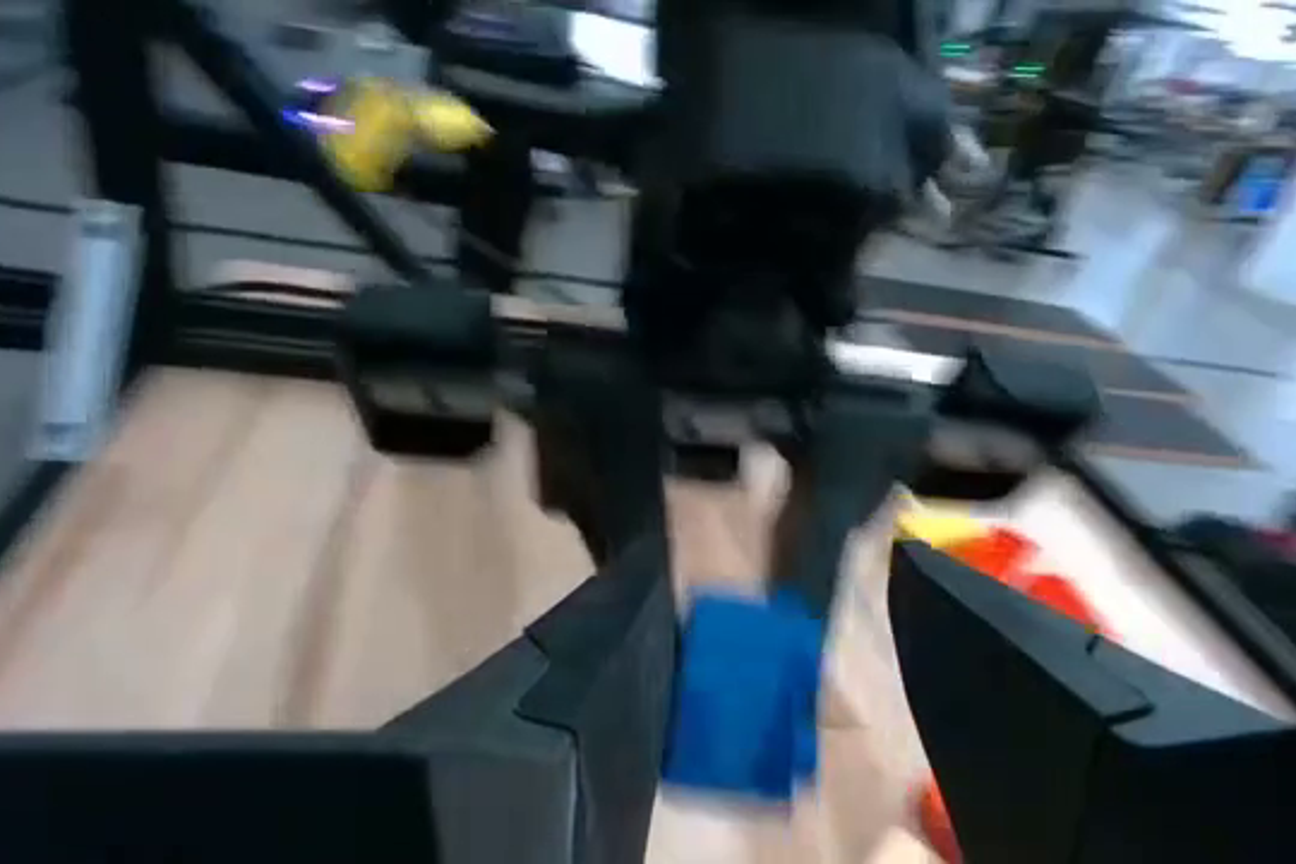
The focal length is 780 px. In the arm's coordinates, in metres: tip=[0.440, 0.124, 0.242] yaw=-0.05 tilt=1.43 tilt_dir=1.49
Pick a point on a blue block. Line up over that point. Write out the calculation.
Blue block: pixel (738, 692)
Spot straight below the gripper: (744, 695)
Error right in the picture ≈ -0.001 m
Error up in the picture ≈ 0.002 m
Picture right, in the arm's axes = (cos(yaw), sin(yaw)) = (cos(-0.05), sin(-0.05)) = (0.999, -0.050)
Picture up, in the arm's axes = (-sin(yaw), cos(yaw)) = (0.050, 0.999)
Move = error right * picture right + error up * picture up = -0.001 * (0.999, -0.050) + 0.002 * (0.050, 0.999) = (-0.001, 0.002) m
Target = tip + move = (0.440, 0.124) + (-0.001, 0.002) = (0.439, 0.126) m
Length of the move = sqrt((-0.001)^2 + 0.002^2) = 0.002 m
Lined up to begin with (within 0.02 m)? 0.002 < 0.02, so yes
